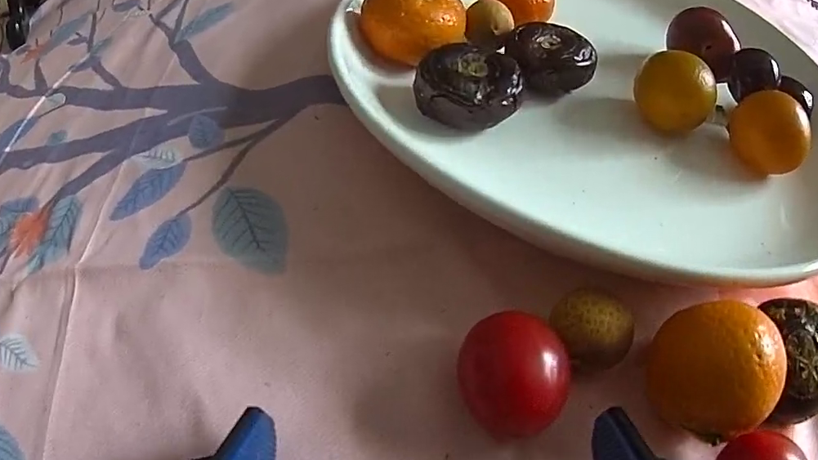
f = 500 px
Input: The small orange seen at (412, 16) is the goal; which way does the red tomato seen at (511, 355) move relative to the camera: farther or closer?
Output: farther
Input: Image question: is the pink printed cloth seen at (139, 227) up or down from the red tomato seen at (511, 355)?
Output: up
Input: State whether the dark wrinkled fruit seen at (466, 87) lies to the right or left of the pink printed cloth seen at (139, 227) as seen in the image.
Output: right
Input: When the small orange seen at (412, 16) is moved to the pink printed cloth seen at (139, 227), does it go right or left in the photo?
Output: left
